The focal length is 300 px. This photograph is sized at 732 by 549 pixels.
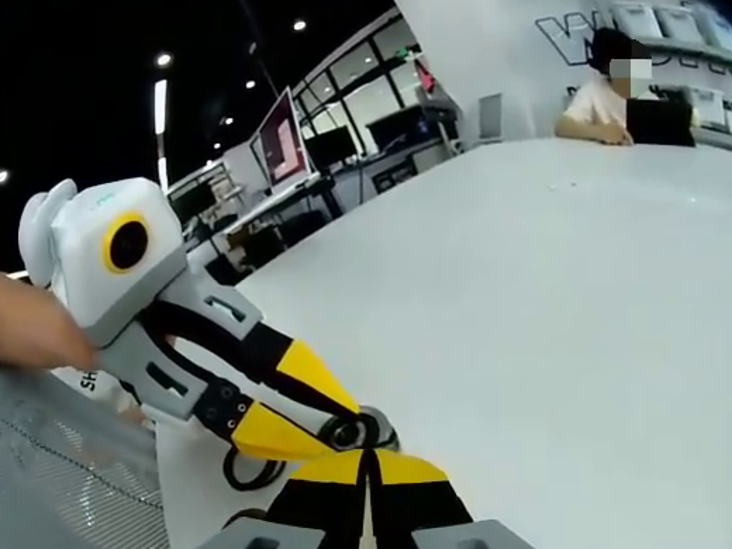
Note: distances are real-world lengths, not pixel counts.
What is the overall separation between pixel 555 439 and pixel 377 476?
0.282 ft

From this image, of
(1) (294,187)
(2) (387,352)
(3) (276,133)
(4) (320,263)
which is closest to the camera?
(2) (387,352)

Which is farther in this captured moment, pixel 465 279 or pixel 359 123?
pixel 359 123

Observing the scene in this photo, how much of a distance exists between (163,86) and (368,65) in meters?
2.353

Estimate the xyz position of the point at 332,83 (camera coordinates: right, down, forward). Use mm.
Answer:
(-447, -2607, 3440)

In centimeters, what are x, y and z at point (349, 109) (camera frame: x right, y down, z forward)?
(-21.7, -222.3, 355.2)

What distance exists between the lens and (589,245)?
0.218 meters

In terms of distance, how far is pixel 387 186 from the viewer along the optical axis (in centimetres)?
206.4

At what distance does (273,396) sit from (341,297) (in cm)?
13.5

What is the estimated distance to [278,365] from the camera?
136 millimetres

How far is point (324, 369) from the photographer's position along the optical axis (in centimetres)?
14.2

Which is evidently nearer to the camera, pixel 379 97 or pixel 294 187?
pixel 294 187

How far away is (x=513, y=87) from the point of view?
175.6 cm

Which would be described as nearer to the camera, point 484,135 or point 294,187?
point 294,187

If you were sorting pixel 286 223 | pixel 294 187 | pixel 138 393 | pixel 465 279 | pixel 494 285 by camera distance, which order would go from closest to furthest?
pixel 138 393 < pixel 494 285 < pixel 465 279 < pixel 294 187 < pixel 286 223

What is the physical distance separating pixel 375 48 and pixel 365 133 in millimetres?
1171

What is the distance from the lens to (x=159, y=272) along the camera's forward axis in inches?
4.00

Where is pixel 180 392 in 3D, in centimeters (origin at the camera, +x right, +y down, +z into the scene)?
(-8.5, 5.2, 10.9)

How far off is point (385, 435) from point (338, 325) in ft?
0.485

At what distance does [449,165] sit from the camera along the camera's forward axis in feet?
2.667

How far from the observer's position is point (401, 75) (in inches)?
113.87

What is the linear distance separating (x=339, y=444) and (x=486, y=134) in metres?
2.349

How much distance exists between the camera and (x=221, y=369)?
28.0 centimetres
